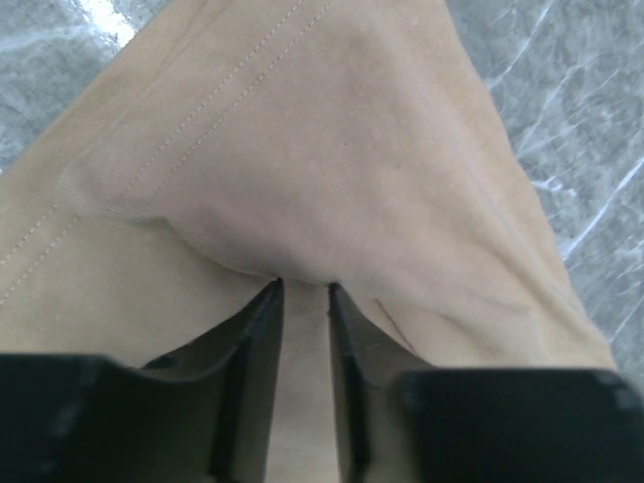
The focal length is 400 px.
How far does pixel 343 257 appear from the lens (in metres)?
0.158

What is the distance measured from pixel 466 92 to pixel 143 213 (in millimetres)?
133

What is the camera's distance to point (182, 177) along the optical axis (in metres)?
0.130

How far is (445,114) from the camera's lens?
15.7cm

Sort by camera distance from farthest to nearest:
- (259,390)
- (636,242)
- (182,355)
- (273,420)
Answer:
1. (636,242)
2. (273,420)
3. (259,390)
4. (182,355)

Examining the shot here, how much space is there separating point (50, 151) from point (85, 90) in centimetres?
2.1

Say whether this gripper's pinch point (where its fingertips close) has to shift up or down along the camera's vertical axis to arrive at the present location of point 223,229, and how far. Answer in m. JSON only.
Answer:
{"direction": "up", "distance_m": 0.023}

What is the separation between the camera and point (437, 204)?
168 millimetres

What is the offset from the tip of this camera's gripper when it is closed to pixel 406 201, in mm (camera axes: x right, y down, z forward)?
(41, -35, 14)

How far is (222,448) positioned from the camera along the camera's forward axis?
6.9cm

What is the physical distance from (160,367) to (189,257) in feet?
0.244

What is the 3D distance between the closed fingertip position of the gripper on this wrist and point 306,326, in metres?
0.027

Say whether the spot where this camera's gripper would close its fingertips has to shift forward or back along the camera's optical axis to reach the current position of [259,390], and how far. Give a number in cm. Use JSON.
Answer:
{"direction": "back", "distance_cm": 4.4}

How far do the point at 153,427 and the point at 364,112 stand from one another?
5.06 inches

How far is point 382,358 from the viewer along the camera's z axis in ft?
0.256

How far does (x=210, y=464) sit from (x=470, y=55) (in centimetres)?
17.4

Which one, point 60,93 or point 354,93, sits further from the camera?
point 354,93

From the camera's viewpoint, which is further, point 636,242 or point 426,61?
point 636,242

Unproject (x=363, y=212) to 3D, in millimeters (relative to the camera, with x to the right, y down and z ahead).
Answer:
(17, -13, 158)

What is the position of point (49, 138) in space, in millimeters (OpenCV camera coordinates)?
(-80, -31, 115)

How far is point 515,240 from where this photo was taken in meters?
0.187

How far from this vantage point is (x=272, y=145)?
13.9 centimetres

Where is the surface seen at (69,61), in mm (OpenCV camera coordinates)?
(-72, -52, 111)

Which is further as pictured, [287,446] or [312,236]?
[287,446]

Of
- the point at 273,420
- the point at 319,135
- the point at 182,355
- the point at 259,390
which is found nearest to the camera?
the point at 182,355

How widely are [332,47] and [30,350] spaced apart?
5.74 inches

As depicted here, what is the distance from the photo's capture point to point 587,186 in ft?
0.737
